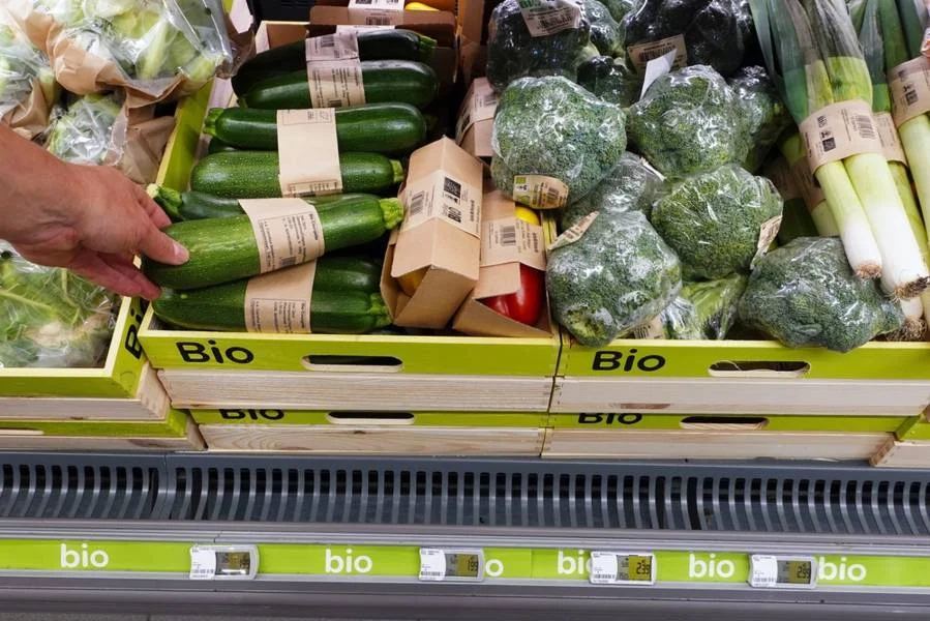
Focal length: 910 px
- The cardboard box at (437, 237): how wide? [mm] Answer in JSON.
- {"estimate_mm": 69}
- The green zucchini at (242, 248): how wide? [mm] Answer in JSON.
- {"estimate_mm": 46}
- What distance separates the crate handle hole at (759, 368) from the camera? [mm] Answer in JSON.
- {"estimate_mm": 765}
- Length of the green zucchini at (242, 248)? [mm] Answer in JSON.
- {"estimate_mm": 212}
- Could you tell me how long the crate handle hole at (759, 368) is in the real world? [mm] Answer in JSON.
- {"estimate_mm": 85}
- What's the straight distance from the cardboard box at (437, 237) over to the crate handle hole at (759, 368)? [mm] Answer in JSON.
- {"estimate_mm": 294}
